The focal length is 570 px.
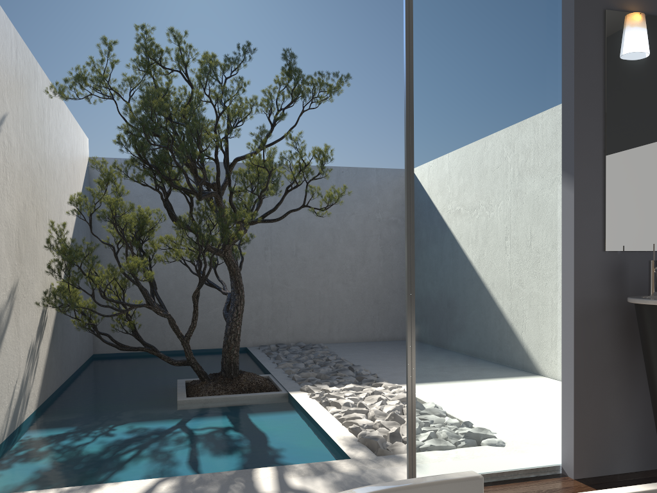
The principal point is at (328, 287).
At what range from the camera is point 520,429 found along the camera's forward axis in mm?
3057

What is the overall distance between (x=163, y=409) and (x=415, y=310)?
2.90 m

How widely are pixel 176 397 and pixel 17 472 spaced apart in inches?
79.7

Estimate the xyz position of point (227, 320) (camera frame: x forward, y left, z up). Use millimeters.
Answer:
(5517, 982, -314)

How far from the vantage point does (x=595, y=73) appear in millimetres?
2988

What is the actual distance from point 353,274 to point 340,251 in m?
0.42

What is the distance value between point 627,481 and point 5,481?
11.2ft

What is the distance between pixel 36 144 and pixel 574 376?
462 centimetres

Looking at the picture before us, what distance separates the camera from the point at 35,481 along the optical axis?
127 inches

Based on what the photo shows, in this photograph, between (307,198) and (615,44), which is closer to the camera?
(615,44)

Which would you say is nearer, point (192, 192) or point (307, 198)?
point (192, 192)

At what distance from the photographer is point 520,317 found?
9.98ft

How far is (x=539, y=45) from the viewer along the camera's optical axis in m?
3.03

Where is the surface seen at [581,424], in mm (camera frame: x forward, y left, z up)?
(3021, -1347, -729)

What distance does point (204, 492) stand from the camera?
290cm

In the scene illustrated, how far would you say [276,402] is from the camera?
16.8 feet

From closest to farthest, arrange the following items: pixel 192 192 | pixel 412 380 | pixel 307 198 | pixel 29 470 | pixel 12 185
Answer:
pixel 412 380 < pixel 29 470 < pixel 12 185 < pixel 192 192 < pixel 307 198

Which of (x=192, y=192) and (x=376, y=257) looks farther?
(x=376, y=257)

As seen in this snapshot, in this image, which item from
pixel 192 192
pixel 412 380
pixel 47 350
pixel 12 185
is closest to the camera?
pixel 412 380

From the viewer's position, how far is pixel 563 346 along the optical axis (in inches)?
121

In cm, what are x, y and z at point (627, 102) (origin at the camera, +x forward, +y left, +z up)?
(303, -160, 99)

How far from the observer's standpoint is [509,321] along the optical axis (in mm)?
3024

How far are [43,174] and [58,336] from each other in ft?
5.25
